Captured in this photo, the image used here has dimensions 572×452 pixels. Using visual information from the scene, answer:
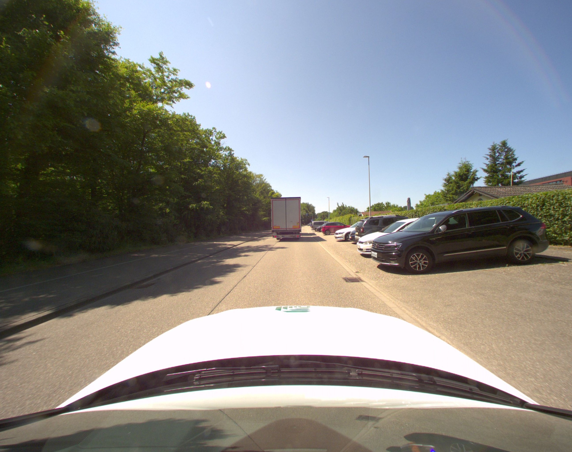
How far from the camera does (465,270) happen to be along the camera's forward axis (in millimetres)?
5513

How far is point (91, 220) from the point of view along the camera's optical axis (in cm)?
1020

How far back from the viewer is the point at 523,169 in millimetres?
35524

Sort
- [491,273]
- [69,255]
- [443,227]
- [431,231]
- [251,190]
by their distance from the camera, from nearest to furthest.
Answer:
[491,273] → [431,231] → [443,227] → [69,255] → [251,190]

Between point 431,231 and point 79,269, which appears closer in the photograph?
point 431,231

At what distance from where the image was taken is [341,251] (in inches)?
423

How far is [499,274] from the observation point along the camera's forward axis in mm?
4827

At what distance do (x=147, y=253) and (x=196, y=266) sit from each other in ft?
16.2

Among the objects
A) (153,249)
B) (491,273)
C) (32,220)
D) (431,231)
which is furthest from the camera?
(153,249)

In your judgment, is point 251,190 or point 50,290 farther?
point 251,190

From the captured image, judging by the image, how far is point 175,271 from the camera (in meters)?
7.82

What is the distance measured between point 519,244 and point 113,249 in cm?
1672

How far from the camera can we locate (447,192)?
3686 centimetres

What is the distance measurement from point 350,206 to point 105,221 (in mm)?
40621

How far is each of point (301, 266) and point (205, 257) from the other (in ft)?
19.6

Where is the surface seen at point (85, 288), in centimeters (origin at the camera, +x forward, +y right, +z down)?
(537, -512, 157)

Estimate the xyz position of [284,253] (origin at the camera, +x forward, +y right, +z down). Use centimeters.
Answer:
(1078, -27, 140)

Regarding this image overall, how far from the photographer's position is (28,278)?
6.20m

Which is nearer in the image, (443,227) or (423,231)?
(423,231)

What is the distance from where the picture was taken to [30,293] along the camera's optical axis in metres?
4.92

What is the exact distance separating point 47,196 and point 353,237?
48.4 feet

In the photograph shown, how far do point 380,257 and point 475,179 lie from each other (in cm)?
3939

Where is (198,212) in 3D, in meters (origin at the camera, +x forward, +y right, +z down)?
(21.08, -9.02, -1.17)
